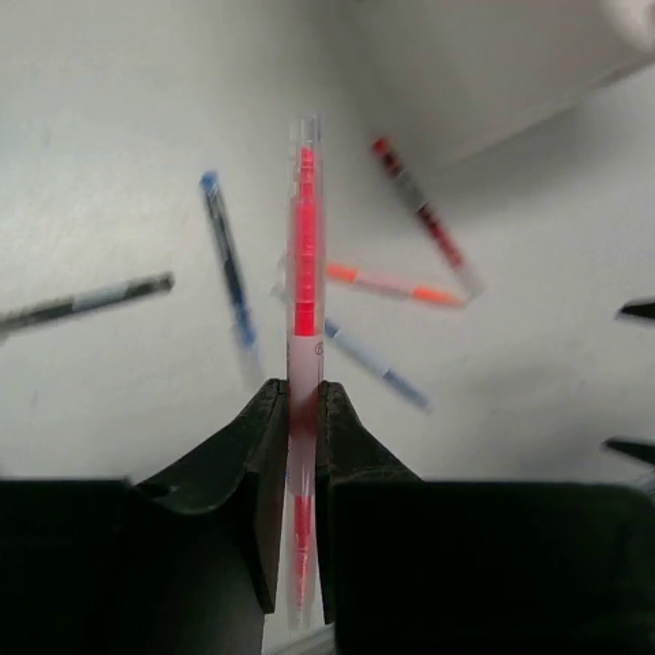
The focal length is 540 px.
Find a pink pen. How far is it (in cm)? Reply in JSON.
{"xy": [302, 437], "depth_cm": 13.2}
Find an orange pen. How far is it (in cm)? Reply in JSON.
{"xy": [336, 272], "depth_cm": 37.8}
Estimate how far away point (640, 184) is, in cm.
50.1
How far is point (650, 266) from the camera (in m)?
0.51
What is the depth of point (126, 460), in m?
0.33
